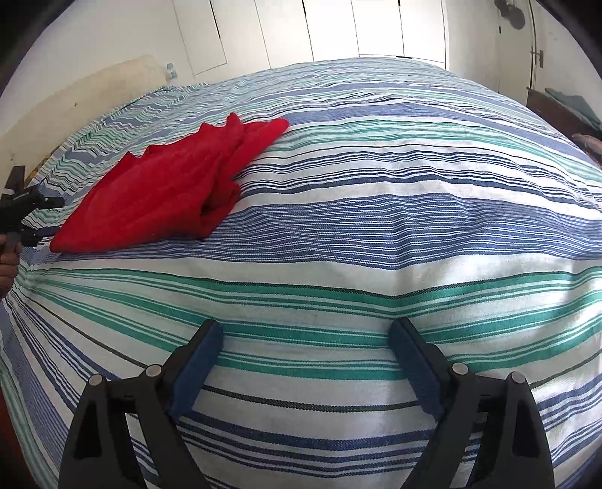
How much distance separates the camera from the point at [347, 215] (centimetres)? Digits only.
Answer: 13.4
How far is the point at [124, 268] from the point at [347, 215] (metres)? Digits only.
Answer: 0.171
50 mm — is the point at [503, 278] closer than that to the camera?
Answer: no
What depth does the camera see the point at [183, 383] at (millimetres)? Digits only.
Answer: 63
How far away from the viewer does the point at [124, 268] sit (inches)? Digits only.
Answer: 5.7
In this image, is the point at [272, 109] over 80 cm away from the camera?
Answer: no
